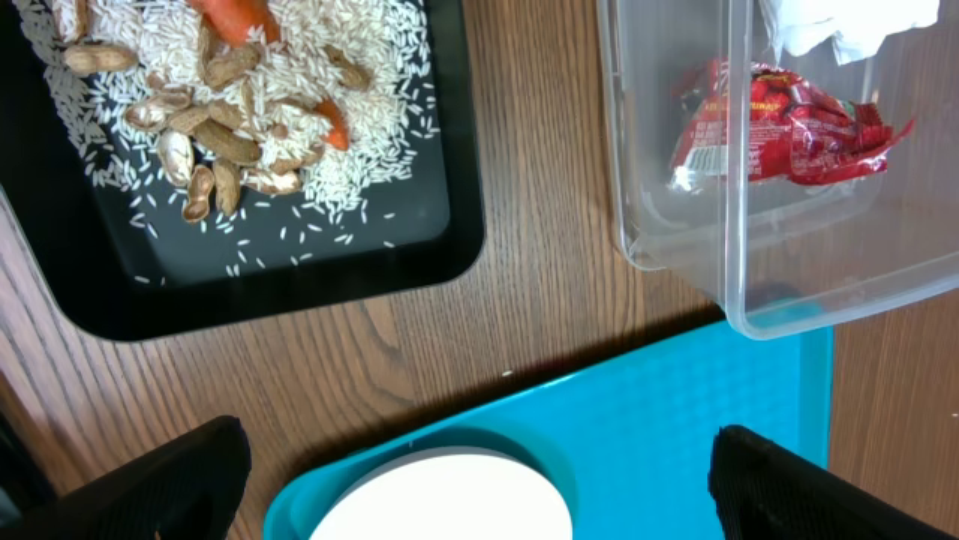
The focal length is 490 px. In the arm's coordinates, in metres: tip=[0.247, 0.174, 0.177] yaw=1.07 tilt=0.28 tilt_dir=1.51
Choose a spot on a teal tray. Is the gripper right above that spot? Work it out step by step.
Teal tray: at (610, 428)
Spot straight below the gripper: (394, 224)
Error right in the image ≈ 0.146 m
Error up in the image ≈ -0.156 m
Image right, in the arm's axes = (cos(yaw), sin(yaw)) = (cos(1.07), sin(1.07)) = (0.480, 0.877)
Image up, in the arm's axes = (-sin(yaw), cos(yaw)) = (-0.877, 0.480)
Move = error right × image right + error up × image up = 0.146 × (0.480, 0.877) + (-0.156) × (-0.877, 0.480) = (0.207, 0.053) m
Target = tip + move = (0.247, 0.174) + (0.207, 0.053) = (0.454, 0.227) m
Distance to move = √(0.207² + 0.053²) = 0.214 m
Lined up (within 0.02 m)? 0.214 ≥ 0.02, so no
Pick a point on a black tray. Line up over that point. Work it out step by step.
Black tray: at (95, 252)
Spot straight below the gripper: (394, 224)
Error right in the image ≈ -0.140 m
Error up in the image ≈ -0.005 m
Image right, in the arm's axes = (cos(yaw), sin(yaw)) = (cos(1.07), sin(1.07)) = (0.480, 0.877)
Image up, in the arm's axes = (-sin(yaw), cos(yaw)) = (-0.877, 0.480)
Move = error right × image right + error up × image up = -0.140 × (0.480, 0.877) + (-0.005) × (-0.877, 0.480) = (-0.063, -0.125) m
Target = tip + move = (0.247, 0.174) + (-0.063, -0.125) = (0.184, 0.049) m
Distance to move = √((-0.063)² + (-0.125)²) = 0.140 m
Lined up already (within 0.02 m)? 0.140 ≥ 0.02, so no
